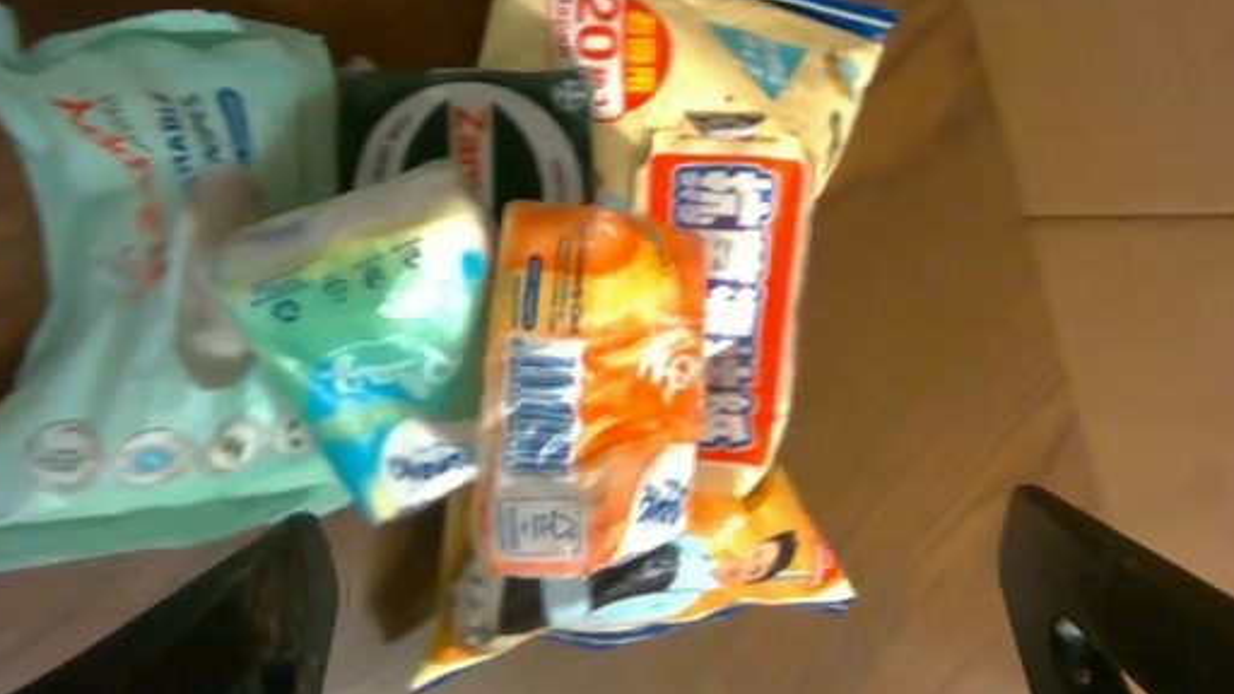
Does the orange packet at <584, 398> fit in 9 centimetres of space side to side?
Yep.
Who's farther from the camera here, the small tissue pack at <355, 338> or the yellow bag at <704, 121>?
yellow bag
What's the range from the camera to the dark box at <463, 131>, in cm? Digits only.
17.0
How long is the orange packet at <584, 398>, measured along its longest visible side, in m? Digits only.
0.076
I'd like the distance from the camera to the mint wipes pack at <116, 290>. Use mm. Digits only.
159
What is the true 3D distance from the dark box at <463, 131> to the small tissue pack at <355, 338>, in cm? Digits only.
5.0
